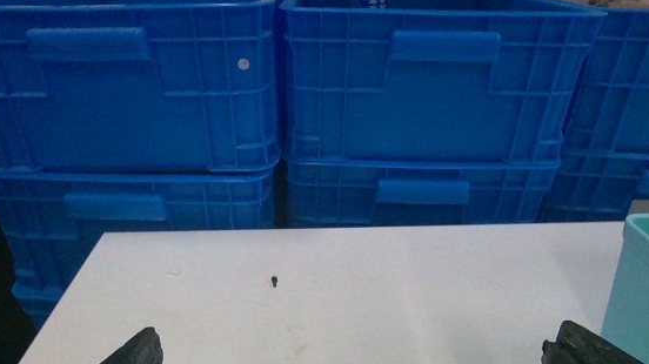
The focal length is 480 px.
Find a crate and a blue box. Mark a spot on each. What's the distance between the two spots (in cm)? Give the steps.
Crate: pixel (112, 76), depth ~ 43.3 cm
Blue box: pixel (332, 194), depth ~ 54.3 cm
Gap in the image plane ~ 22.7 cm
Depth gap = 54.3 - 43.3 = 11.0 cm
Straight-line distance = sqrt(gap in the image plane**2 + depth gap**2) = sqrt(22.7**2 + 11.0**2) = 25.2 cm
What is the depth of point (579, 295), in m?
0.41
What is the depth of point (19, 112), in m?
0.45
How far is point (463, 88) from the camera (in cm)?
47.9
